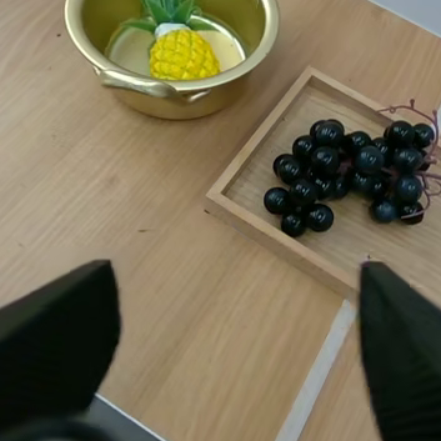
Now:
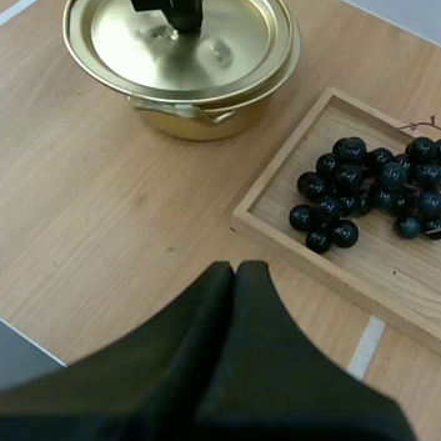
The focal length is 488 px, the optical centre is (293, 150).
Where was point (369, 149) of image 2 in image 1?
[347, 132]
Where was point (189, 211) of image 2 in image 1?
[161, 192]
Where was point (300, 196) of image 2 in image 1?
[276, 179]
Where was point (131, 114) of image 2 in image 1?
[103, 91]
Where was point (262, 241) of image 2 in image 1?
[236, 224]
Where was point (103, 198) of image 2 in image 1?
[72, 177]
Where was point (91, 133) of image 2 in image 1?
[61, 110]
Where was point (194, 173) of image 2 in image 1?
[167, 153]
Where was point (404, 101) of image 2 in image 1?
[384, 83]
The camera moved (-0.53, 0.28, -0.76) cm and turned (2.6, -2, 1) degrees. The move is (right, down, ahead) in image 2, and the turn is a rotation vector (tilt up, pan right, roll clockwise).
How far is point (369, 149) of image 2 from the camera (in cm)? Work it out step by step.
In image 1: (347, 132)
Lens distortion: small
Corrected for the turn = (347, 132) rotated by (-2.6, 2, -1) degrees = (364, 153)
Parallax in x = 364 - 369 = -5 px, too small to triangulate
Depth by eye: about 43.3 cm
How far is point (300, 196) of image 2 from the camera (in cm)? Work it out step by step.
In image 1: (276, 179)
Lens distortion: small
Corrected for the turn = (276, 179) rotated by (-2.6, 2, -1) degrees = (294, 201)
Parallax in x = 294 - 300 = -6 px, too small to triangulate
Depth by eye: about 39.6 cm
